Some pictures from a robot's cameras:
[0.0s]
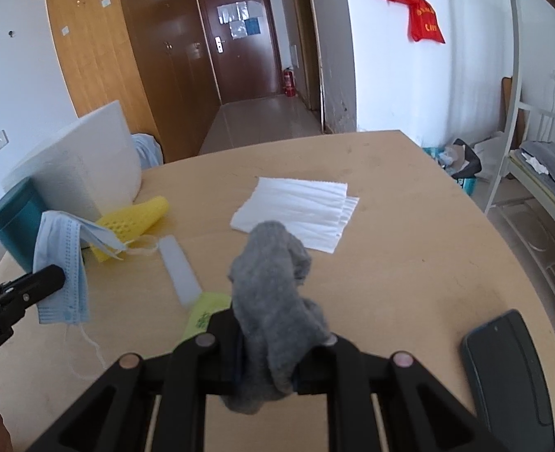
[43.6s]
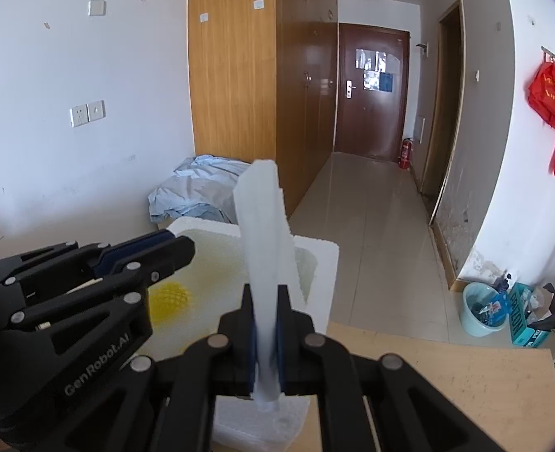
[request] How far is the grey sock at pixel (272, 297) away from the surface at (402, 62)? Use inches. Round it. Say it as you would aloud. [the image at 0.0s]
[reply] Sixty-five inches.
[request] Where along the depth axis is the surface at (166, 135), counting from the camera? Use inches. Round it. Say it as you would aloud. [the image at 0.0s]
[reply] Sixty-four inches.
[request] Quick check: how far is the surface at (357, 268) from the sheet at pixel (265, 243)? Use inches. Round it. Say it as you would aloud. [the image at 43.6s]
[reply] Sixty-one inches.
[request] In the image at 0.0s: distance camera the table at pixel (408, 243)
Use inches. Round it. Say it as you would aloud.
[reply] Nine inches.
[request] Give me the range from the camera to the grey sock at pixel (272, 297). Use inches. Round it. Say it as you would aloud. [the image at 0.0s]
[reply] Three inches.
